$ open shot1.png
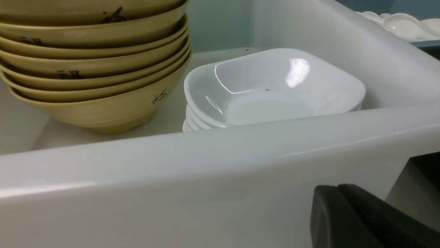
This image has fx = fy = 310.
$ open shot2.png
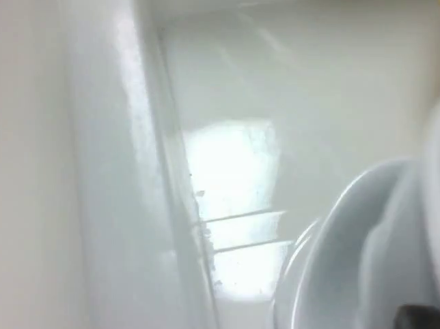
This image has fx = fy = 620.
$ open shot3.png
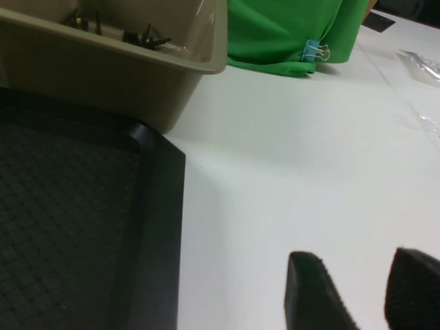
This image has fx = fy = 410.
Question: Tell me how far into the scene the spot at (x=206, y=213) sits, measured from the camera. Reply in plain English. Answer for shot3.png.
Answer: About 0.352 m from the camera.

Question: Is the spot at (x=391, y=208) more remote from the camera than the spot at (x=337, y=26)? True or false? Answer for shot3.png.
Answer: false

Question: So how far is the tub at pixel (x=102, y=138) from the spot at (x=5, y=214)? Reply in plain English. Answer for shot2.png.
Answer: Somewhere around 0.174 m.

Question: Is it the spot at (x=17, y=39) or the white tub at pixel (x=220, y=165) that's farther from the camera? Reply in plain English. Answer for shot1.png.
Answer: The spot at (x=17, y=39), I'd say.

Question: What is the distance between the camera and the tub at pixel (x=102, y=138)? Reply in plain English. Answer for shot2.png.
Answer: Approximately 0.211 m.

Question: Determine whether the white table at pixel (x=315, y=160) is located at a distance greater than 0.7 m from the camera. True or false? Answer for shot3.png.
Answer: false

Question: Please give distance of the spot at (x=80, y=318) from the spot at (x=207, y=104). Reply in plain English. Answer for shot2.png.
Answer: 0.149 m

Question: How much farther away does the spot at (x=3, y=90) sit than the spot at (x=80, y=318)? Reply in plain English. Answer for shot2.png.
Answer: 0.083 m, approximately.

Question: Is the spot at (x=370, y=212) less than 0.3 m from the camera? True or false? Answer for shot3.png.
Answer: false

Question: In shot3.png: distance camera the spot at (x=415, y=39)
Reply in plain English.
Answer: 1.083 m, roughly.

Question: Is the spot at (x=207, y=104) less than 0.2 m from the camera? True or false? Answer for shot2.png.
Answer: false

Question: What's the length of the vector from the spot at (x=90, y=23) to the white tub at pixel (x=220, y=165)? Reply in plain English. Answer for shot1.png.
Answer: It comes to 0.213 m.

